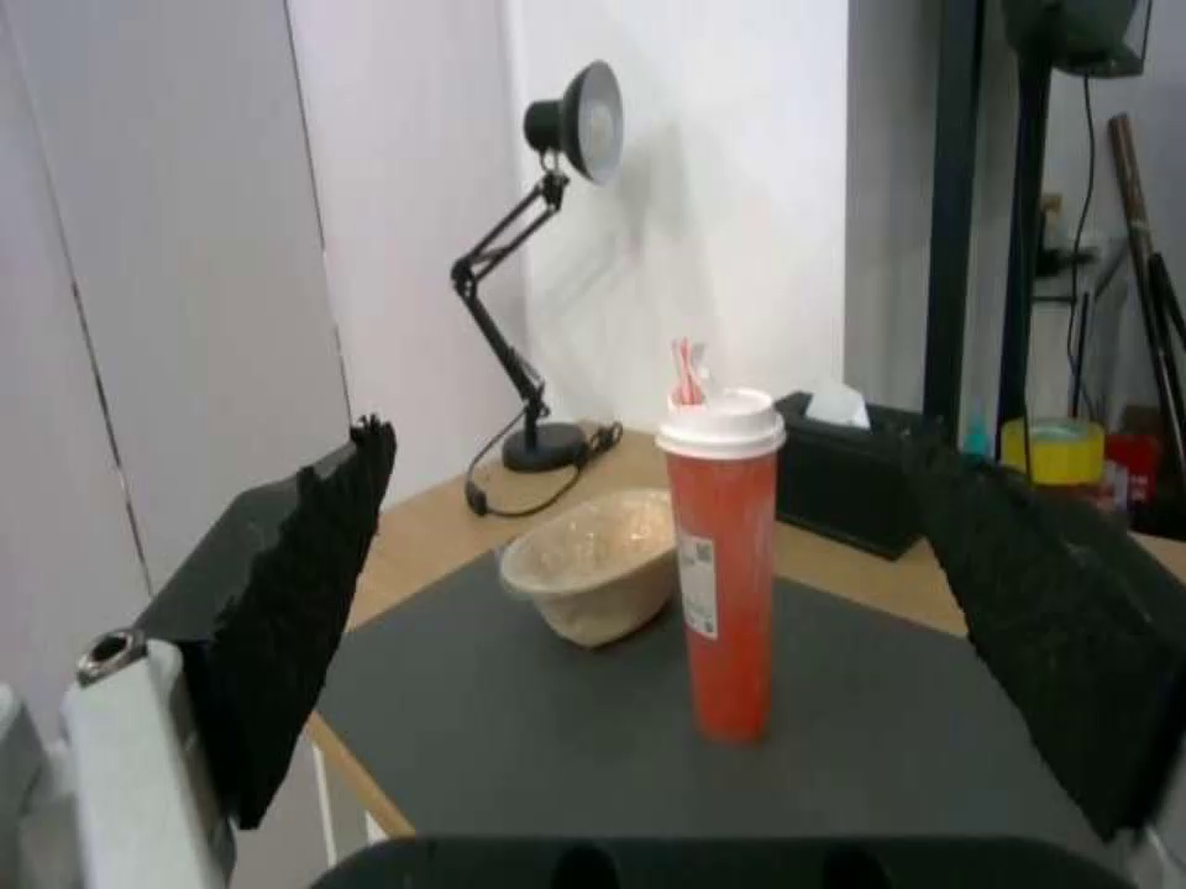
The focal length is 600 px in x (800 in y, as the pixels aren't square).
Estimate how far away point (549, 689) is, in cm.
51.9
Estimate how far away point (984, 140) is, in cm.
102.9
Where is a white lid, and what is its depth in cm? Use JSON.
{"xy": [735, 424], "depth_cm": 39.4}
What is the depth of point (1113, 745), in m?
0.077
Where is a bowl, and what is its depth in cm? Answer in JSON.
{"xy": [582, 600], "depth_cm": 52.3}
